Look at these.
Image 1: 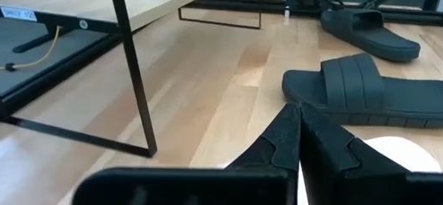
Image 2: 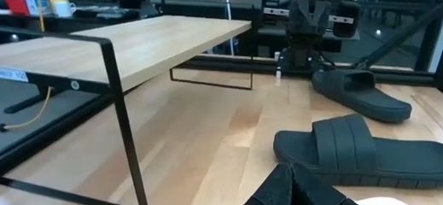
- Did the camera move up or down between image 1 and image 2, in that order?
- up
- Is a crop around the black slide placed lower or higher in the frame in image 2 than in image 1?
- lower
